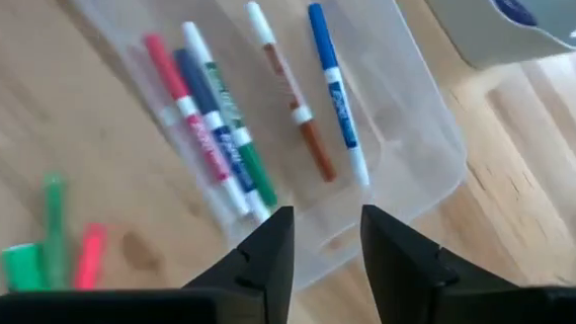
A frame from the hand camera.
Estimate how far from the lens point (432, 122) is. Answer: 25.9 cm
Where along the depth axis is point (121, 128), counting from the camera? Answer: 22.7 cm
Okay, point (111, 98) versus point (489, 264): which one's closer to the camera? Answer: point (111, 98)
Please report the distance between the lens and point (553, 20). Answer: 25.5 cm
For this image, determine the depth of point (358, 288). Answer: 25.4 cm
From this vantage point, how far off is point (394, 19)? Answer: 25.1 cm
